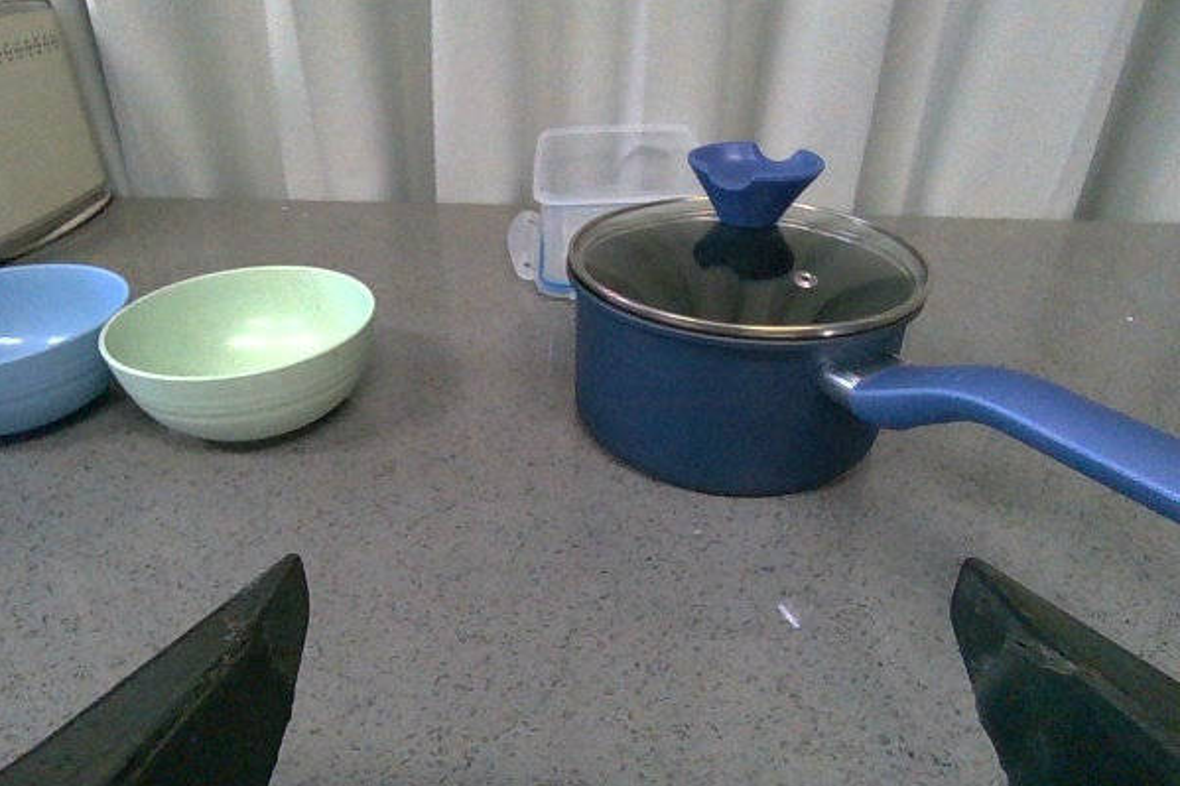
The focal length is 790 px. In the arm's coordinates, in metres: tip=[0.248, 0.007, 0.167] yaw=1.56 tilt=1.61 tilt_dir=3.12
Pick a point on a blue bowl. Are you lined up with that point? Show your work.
Blue bowl: at (12, 363)
Going straight down, the gripper lands: below the picture
Error right in the picture ≈ -0.263 m
Error up in the picture ≈ 0.253 m
Picture right, in the arm's axes = (cos(yaw), sin(yaw)) = (cos(1.56), sin(1.56)) = (0.011, 1.000)
Picture up, in the arm's axes = (-sin(yaw), cos(yaw)) = (-1.000, 0.011)
Move = error right × picture right + error up × picture up = -0.263 × (0.011, 1.000) + 0.253 × (-1.000, 0.011) = (-0.256, -0.260) m
Goal = tip + move = (0.248, 0.007) + (-0.256, -0.260) = (-0.008, -0.253) m
Distance to move = √((-0.256)² + (-0.260)²) = 0.365 m
Lined up (within 0.02 m)? 0.365 ≥ 0.02, so no
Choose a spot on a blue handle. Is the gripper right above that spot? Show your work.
Blue handle: at (1094, 440)
Going straight down, the gripper lands: below the picture
Error right in the picture ≈ 0.155 m
Error up in the picture ≈ 0.124 m
Picture right, in the arm's axes = (cos(yaw), sin(yaw)) = (cos(1.56), sin(1.56)) = (0.011, 1.000)
Picture up, in the arm's axes = (-sin(yaw), cos(yaw)) = (-1.000, 0.011)
Move = error right × picture right + error up × picture up = 0.155 × (0.011, 1.000) + 0.124 × (-1.000, 0.011) = (-0.122, 0.156) m
Goal = tip + move = (0.248, 0.007) + (-0.122, 0.156) = (0.126, 0.163) m
Distance to move = √((-0.122)² + 0.156²) = 0.198 m
Lined up (within 0.02 m)? 0.198 ≥ 0.02, so no
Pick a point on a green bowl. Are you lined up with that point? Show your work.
Green bowl: at (241, 353)
Going straight down, the gripper lands: below the picture
Error right in the picture ≈ -0.192 m
Error up in the picture ≈ 0.339 m
Picture right, in the arm's axes = (cos(yaw), sin(yaw)) = (cos(1.56), sin(1.56)) = (0.011, 1.000)
Picture up, in the arm's axes = (-sin(yaw), cos(yaw)) = (-1.000, 0.011)
Move = error right × picture right + error up × picture up = -0.192 × (0.011, 1.000) + 0.339 × (-1.000, 0.011) = (-0.341, -0.188) m
Goal = tip + move = (0.248, 0.007) + (-0.341, -0.188) = (-0.093, -0.181) m
Distance to move = √((-0.341)² + (-0.188)²) = 0.389 m
Lined up (within 0.02 m)? 0.389 ≥ 0.02, so no
